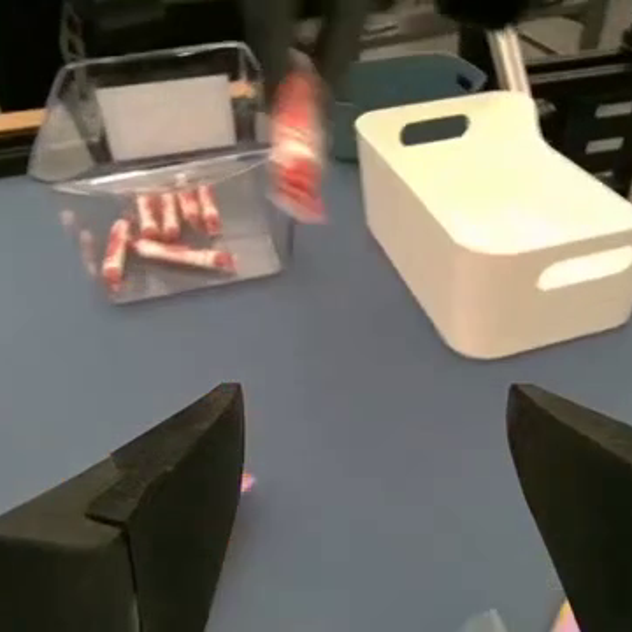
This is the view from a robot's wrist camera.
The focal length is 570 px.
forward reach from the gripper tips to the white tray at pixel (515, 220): 0.334 m
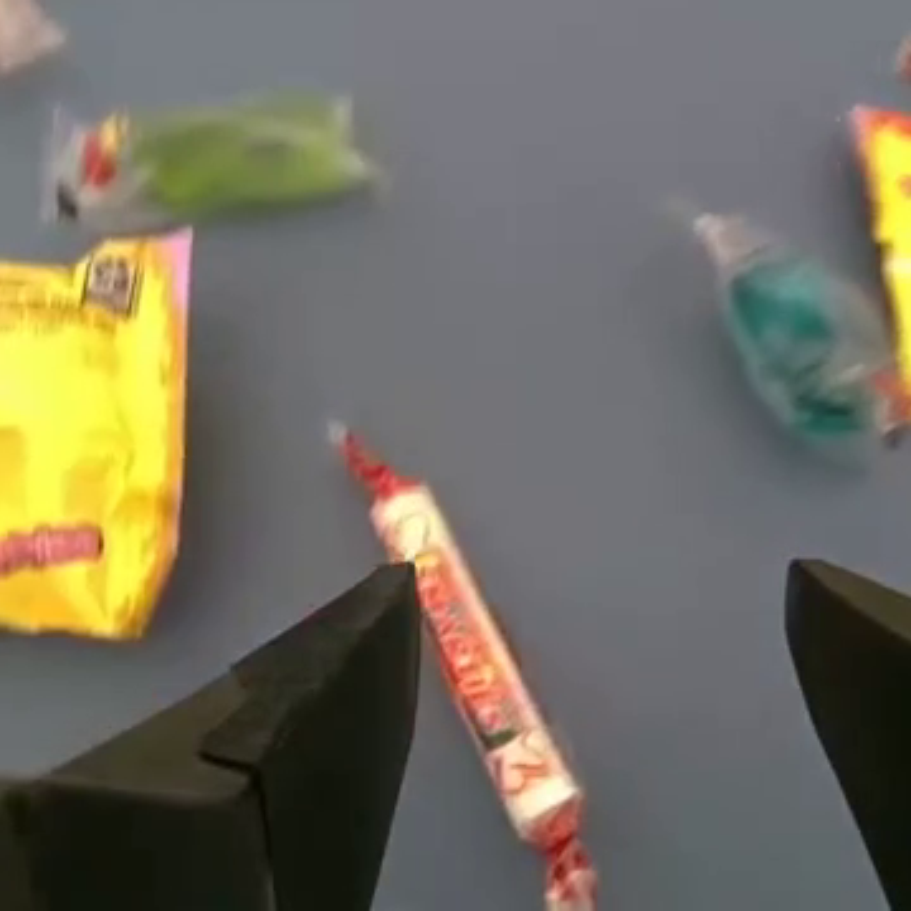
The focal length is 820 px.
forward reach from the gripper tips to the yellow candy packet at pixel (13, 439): 0.035 m
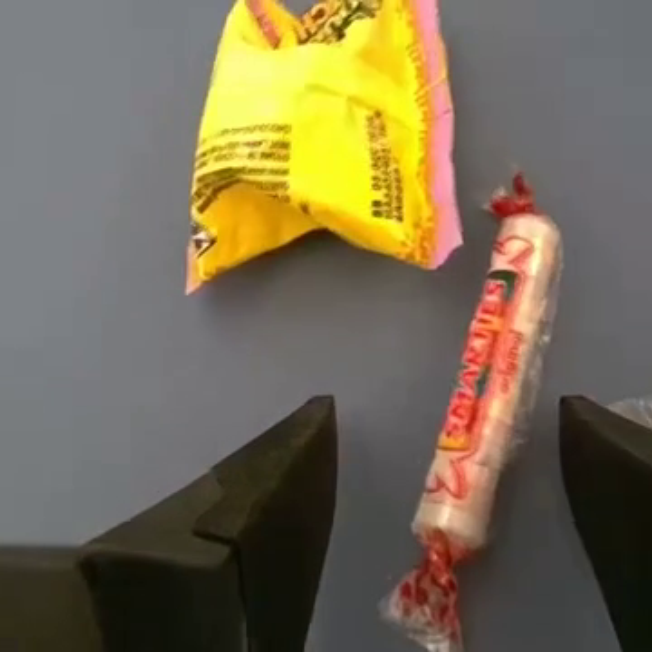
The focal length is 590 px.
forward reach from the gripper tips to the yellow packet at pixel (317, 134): 0.020 m
